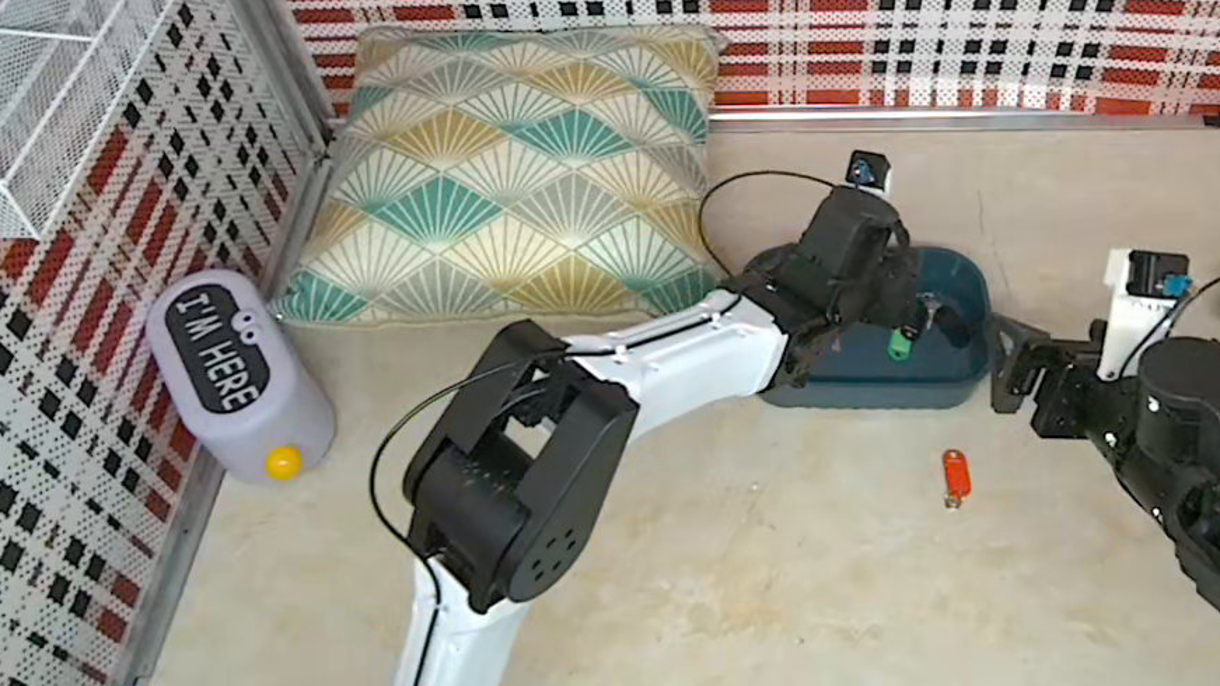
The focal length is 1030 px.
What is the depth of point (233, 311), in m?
0.94
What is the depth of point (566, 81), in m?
1.05
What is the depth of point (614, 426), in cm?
53.5
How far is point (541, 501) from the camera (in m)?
0.54
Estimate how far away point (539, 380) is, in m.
0.59
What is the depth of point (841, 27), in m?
1.21
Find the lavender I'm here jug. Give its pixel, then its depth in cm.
(252, 402), 87.6 cm
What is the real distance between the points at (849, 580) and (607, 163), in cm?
44.4
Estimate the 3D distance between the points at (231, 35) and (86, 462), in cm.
47.0
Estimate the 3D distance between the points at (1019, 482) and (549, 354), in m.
0.56
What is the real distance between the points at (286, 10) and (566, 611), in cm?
73.8
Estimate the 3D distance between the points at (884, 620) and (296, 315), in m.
0.59
